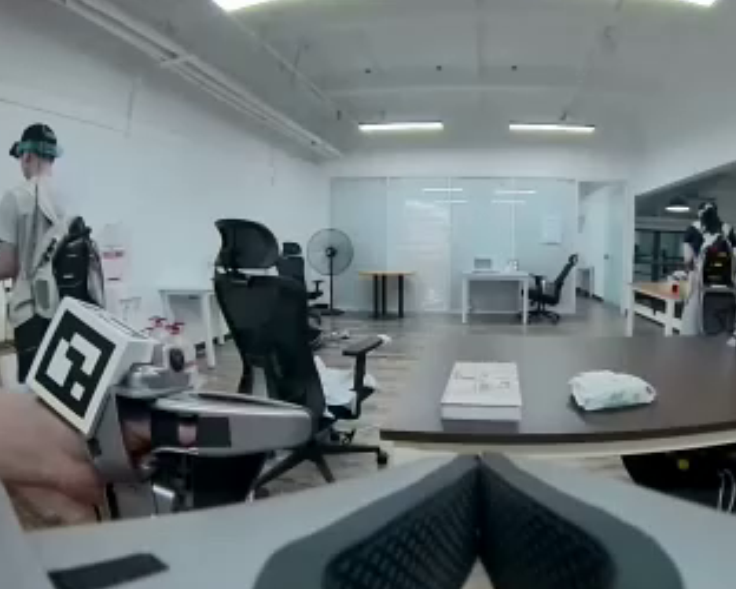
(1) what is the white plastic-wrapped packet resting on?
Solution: the dark tabletop
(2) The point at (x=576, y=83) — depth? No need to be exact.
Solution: 3.9 m
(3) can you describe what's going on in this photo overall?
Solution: it's a bright, white-walled office or workshop with desks, black office chairs and a glass partition at the back. two people wearing backpacks are standing at opposite sides of the room. in the foreground there are gripper fingers, and on the left a hand with another device that has a black and white marker on it.
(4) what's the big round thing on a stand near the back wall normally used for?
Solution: it's a fan, used to blow air around and keep people cool.
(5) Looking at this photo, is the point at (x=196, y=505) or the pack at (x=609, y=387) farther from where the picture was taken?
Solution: the pack at (x=609, y=387)
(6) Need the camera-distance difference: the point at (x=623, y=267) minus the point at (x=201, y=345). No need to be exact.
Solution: 0.8 m
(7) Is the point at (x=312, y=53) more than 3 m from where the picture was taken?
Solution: yes
